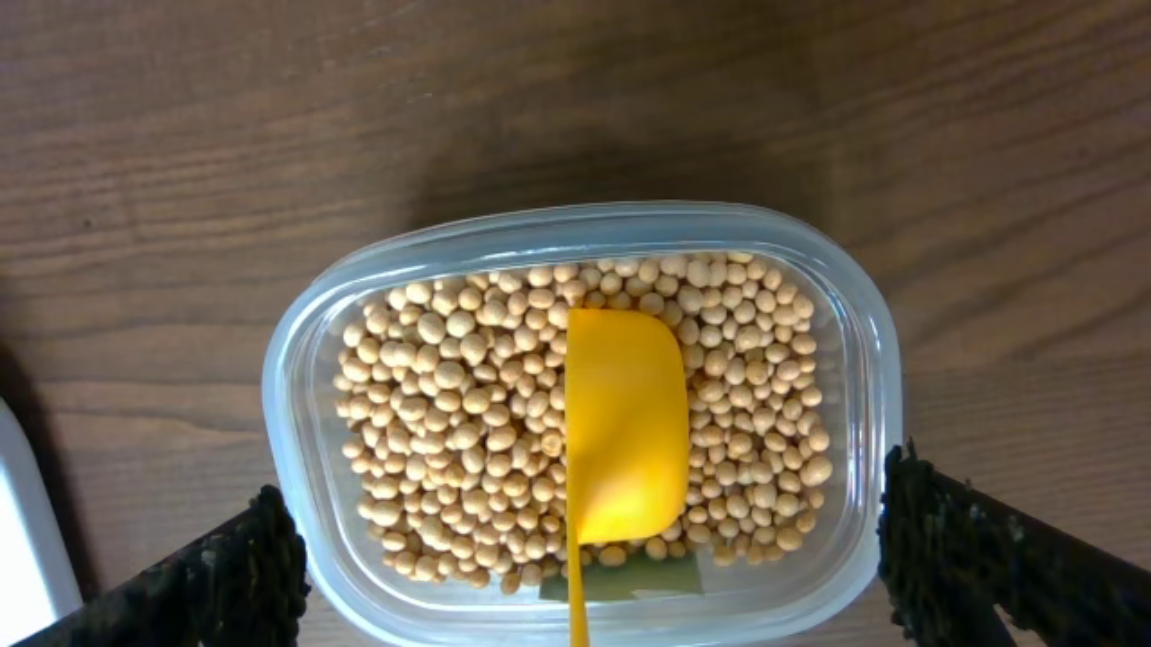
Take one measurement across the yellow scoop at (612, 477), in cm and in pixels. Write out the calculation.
Physical span ≈ 3.1 cm
Edges: (566, 478), (685, 476)
Span in pixels = √((685 - 566)² + (478 - 476)²) = 119 px
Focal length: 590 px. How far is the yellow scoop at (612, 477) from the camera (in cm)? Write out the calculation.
Depth = focal length × physical span / span in pixels = 590 × 3.1 / 119 = 15.4 cm
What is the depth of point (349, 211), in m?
0.211
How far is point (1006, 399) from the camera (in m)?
0.212
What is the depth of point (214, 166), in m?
0.210
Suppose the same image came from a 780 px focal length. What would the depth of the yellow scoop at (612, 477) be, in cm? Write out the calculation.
Depth = focal length × physical span / span in pixels = 780 × 3.1 / 119 = 20.3 cm
